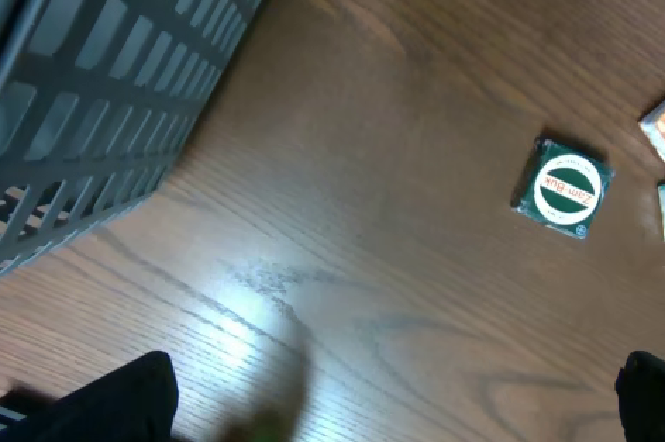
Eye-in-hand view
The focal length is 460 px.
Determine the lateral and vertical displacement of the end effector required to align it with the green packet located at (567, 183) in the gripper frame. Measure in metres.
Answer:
0.137 m to the right, 0.063 m down
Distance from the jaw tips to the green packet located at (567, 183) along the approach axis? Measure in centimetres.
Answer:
Approx. 26.7 cm
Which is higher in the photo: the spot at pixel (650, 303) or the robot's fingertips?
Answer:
The spot at pixel (650, 303)
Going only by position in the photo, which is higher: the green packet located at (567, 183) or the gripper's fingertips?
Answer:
The green packet located at (567, 183)
